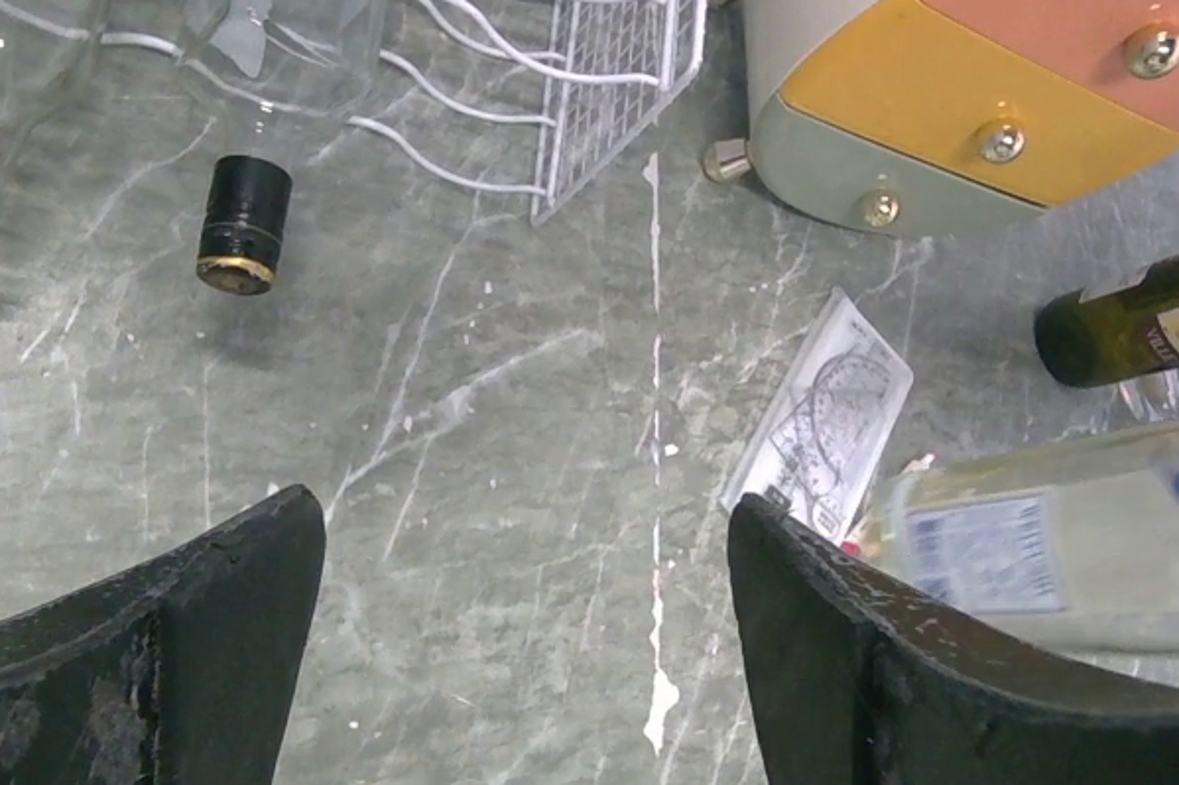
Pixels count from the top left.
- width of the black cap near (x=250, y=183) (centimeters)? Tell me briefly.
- Around 2.8 cm across.
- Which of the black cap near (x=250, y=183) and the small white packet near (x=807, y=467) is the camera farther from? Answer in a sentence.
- The small white packet is deeper.
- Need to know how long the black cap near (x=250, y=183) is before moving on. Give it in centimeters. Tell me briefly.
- Roughly 5.1 cm.
